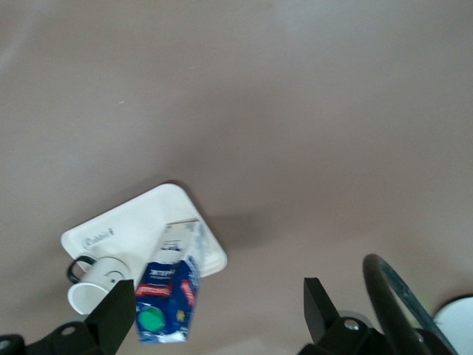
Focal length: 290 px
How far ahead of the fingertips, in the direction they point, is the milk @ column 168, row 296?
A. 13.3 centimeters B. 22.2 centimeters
B
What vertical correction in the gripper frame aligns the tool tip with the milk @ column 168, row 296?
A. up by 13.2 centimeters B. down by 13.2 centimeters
B
